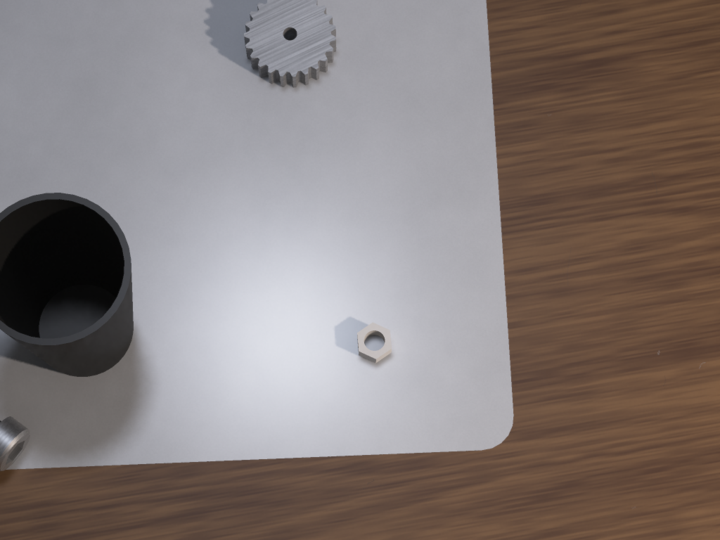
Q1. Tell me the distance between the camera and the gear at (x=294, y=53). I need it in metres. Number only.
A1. 0.962

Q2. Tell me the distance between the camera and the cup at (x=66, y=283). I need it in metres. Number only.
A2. 0.933

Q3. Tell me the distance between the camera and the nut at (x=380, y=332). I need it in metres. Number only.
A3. 0.930

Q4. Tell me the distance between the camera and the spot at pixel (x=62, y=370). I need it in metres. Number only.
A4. 0.911

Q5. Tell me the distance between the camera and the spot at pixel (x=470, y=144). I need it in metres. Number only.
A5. 0.965

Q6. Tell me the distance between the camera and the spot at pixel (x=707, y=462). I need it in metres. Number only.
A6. 0.921

